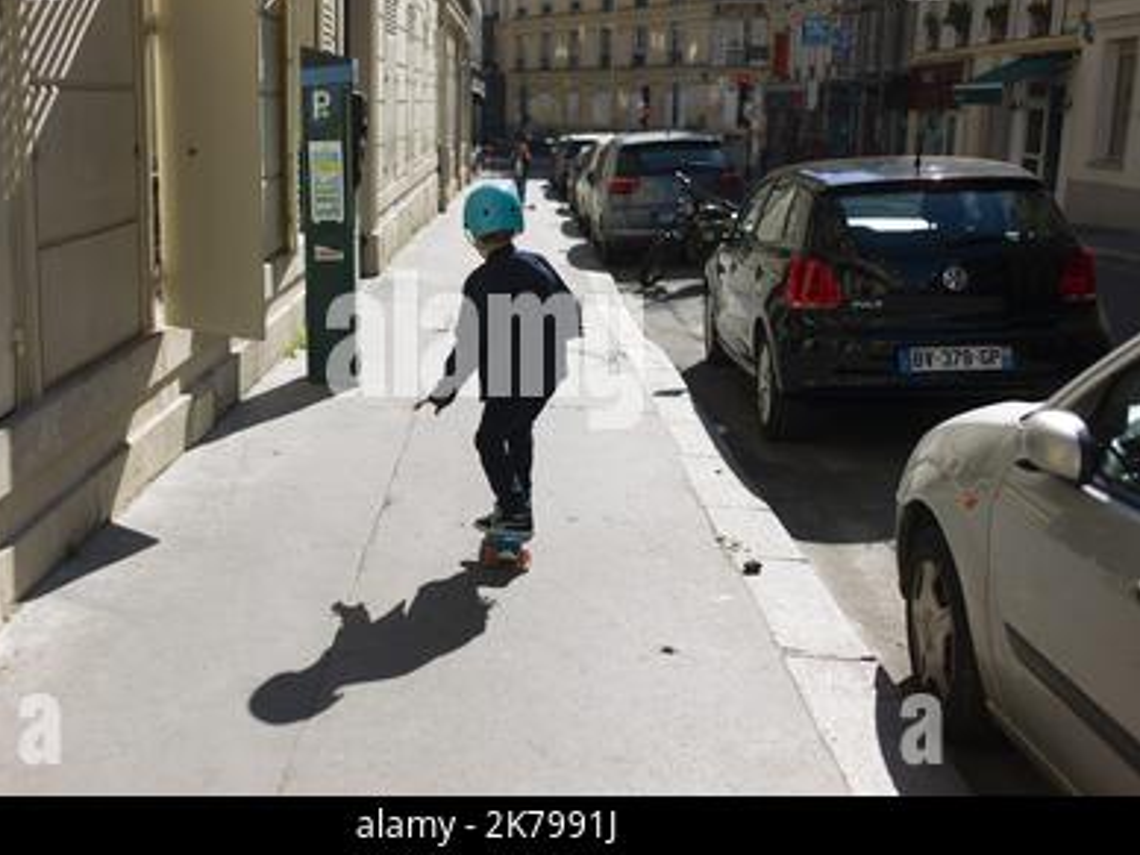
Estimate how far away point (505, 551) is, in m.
5.492
